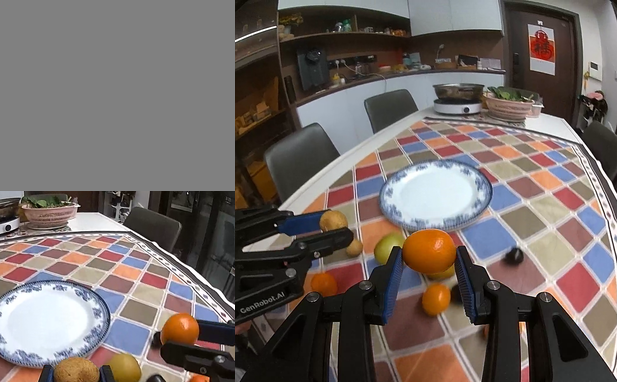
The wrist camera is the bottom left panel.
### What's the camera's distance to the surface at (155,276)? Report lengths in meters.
0.520 meters

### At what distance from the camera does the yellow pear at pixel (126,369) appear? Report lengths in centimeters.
20.9 centimeters

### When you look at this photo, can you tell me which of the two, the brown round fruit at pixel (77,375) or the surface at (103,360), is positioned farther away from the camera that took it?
The surface at (103,360)

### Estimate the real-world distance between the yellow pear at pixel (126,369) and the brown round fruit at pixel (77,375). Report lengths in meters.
0.128 meters

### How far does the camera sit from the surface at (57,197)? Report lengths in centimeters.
86.0 centimeters

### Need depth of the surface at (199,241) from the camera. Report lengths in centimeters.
159.4 centimeters

